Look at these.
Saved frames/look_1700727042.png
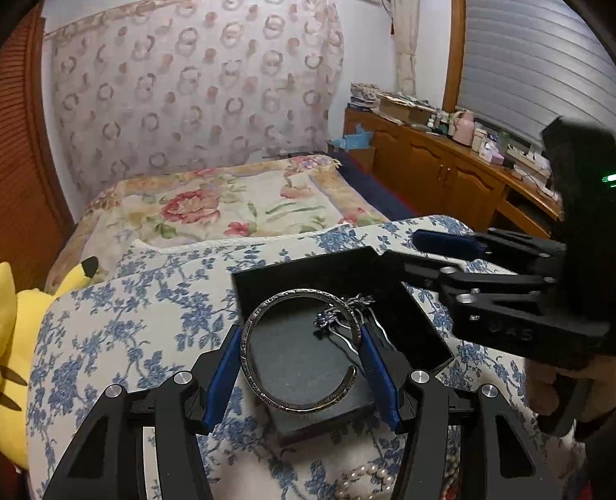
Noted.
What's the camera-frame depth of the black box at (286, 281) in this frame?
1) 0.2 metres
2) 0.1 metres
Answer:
1) 0.2 metres
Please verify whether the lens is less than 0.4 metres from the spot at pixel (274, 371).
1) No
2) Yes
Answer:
2) Yes
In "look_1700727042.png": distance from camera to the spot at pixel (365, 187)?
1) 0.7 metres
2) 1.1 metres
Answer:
2) 1.1 metres
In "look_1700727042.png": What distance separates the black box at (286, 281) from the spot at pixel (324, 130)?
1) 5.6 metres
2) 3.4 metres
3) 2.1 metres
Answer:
3) 2.1 metres
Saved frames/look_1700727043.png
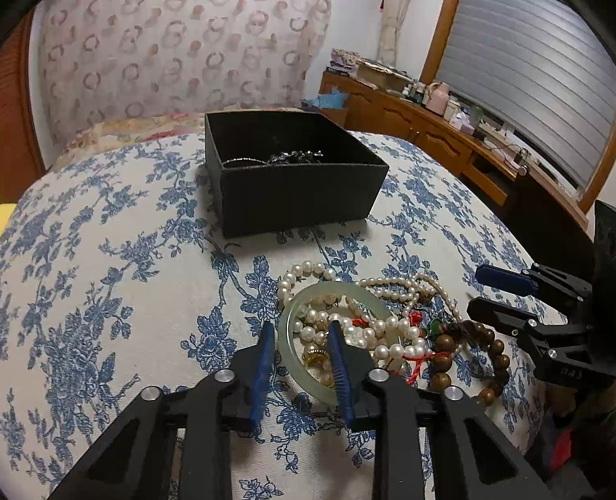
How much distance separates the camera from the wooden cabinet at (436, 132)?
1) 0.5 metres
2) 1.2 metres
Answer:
2) 1.2 metres
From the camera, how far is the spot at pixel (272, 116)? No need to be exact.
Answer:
0.2 metres.
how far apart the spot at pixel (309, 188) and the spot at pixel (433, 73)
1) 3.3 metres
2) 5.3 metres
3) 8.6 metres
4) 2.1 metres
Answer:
4) 2.1 metres
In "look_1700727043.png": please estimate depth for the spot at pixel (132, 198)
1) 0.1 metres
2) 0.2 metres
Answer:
2) 0.2 metres
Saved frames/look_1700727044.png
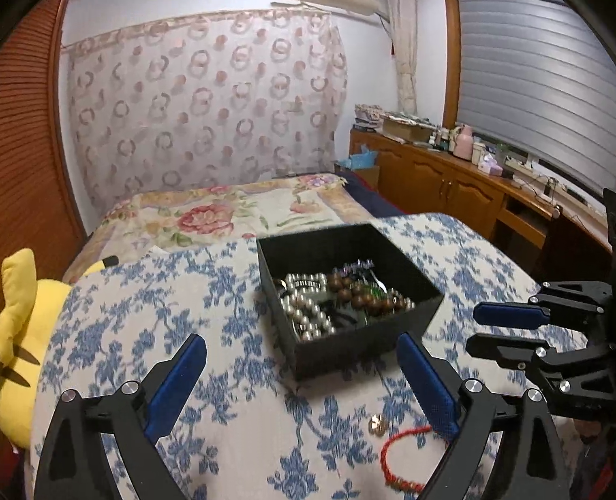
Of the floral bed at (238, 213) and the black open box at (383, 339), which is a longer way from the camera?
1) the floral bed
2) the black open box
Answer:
1) the floral bed
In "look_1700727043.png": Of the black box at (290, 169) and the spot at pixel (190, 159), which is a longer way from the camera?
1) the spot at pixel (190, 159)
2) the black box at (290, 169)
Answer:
1) the spot at pixel (190, 159)
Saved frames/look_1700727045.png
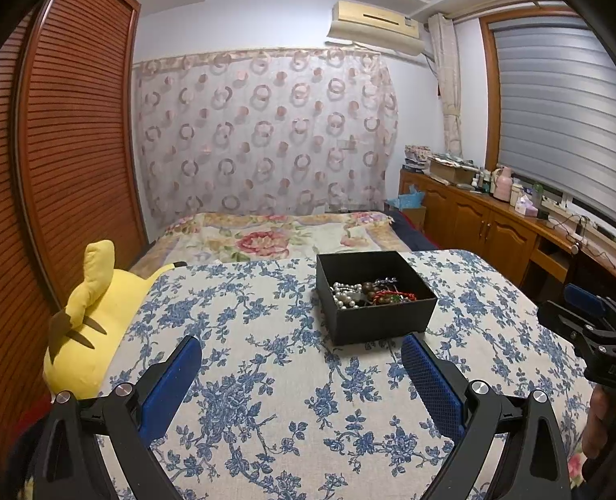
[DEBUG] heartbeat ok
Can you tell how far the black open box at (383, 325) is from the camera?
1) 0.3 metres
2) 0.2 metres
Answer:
1) 0.3 metres
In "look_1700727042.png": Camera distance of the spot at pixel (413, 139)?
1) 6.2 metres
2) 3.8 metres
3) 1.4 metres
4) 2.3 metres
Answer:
3) 1.4 metres
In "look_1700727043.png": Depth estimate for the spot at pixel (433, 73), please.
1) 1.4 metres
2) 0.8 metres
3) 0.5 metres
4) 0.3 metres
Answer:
1) 1.4 metres
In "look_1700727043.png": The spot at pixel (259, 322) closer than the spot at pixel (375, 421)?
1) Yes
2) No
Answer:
2) No
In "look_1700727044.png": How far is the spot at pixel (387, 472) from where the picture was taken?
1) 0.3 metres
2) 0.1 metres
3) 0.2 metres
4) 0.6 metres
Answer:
2) 0.1 metres
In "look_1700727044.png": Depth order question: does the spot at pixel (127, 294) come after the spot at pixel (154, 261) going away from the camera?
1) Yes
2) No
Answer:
2) No
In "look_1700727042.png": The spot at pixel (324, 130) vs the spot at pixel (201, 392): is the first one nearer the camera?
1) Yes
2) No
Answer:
2) No
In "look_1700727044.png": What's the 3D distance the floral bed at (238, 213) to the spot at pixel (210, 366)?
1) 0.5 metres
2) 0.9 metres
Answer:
2) 0.9 metres
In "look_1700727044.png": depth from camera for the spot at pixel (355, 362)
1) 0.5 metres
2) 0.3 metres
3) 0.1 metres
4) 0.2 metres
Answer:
4) 0.2 metres
